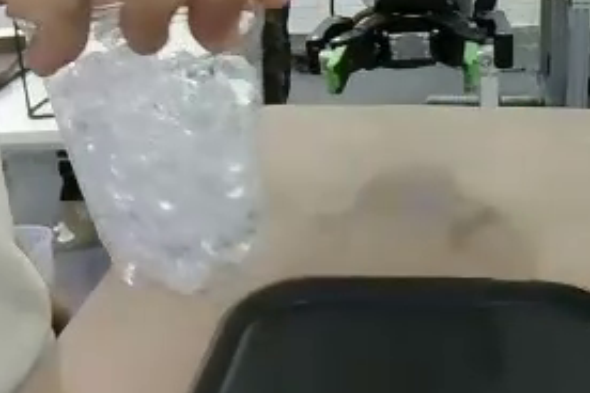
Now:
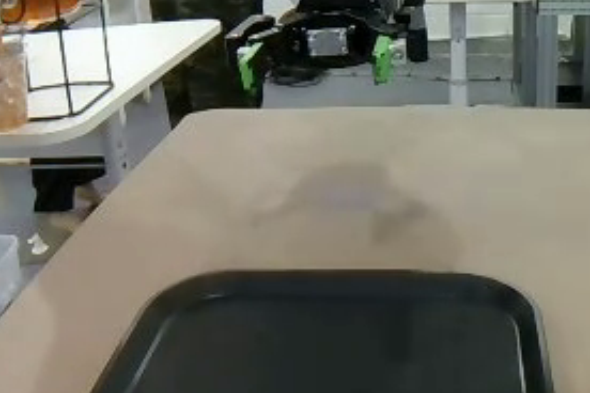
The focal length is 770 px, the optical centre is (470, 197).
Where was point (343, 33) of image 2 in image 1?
[426, 37]
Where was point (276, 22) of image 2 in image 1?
[356, 24]
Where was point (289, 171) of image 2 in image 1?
[355, 172]
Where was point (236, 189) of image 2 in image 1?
[302, 189]
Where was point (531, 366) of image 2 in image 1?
out of view
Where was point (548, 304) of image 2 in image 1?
out of view
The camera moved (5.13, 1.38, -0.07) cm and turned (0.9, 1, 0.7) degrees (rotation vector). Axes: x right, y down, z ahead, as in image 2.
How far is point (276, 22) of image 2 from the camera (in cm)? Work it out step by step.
Same point in image 1: (356, 24)
Lens distortion: too large to triangulate
Depth ~ 56.2 cm
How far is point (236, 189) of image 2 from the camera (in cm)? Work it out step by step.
Same point in image 1: (302, 189)
Lens distortion: too large to triangulate
Depth ~ 68.7 cm
